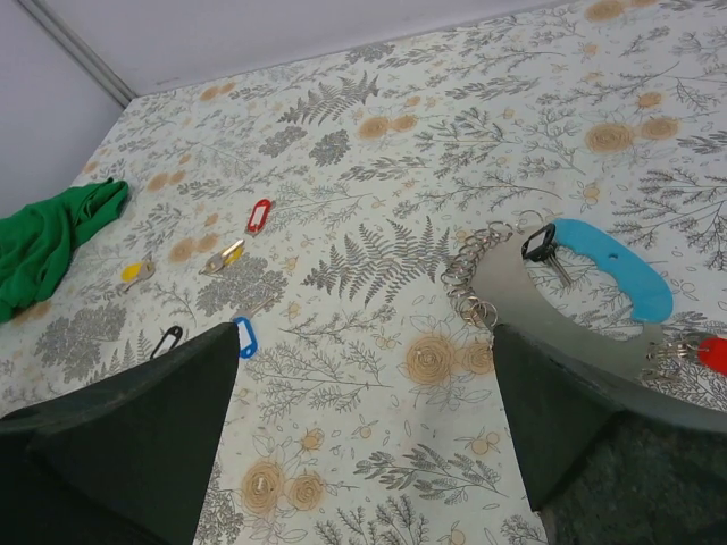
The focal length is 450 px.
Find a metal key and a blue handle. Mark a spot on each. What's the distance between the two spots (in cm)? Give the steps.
Metal key: pixel (539, 249), depth ≈ 36.3 cm
Blue handle: pixel (650, 292), depth ≈ 32.0 cm
Difference in the image plane ≈ 7.3 cm
Depth difference = 36.3 - 32.0 = 4.3 cm
Distance = sqrt(difference in the image plane^2 + depth difference^2) = sqrt(7.3^2 + 4.3^2) = 8.5 cm
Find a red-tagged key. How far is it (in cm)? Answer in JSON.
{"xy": [264, 207], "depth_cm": 54.2}
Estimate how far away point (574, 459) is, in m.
0.091
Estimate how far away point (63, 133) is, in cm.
82.2
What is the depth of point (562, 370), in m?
0.099
